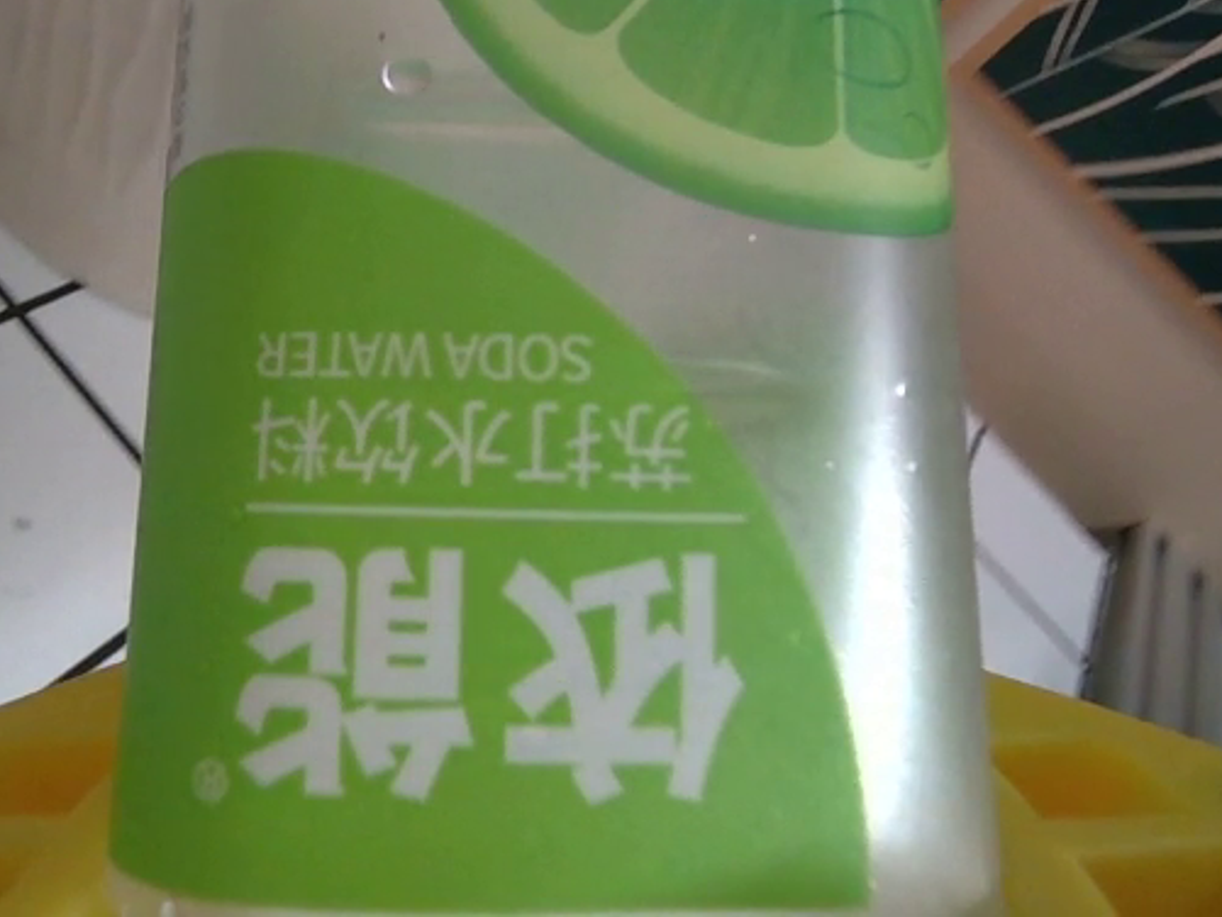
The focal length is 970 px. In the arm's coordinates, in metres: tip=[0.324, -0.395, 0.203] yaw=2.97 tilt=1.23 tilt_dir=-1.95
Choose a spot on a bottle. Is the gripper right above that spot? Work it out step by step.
Bottle: pixel (557, 598)
Where the gripper would land: (541, 688)
Offset right in the picture ~ -0.020 m
Offset up in the picture ~ -0.011 m (measured in the arm's xy plane; from this camera angle, the point appears above the landing spot)
Picture right, in the arm's axes = (cos(yaw), sin(yaw)) = (cos(2.97), sin(2.97)) = (-0.985, 0.171)
Picture up, in the arm's axes = (-sin(yaw), cos(yaw)) = (-0.171, -0.985)
Move = offset right * picture right + offset up * picture up = -0.020 * (-0.985, 0.171) + (-0.011) * (-0.171, -0.985) = (0.022, 0.007) m
Goal = tip + move = (0.324, -0.395) + (0.022, 0.007) = (0.346, -0.388) m
Length of the move = sqrt(0.022**2 + 0.007**2) = 0.023 m
Lined up (within 0.02 m)? 0.023 >= 0.02, so no
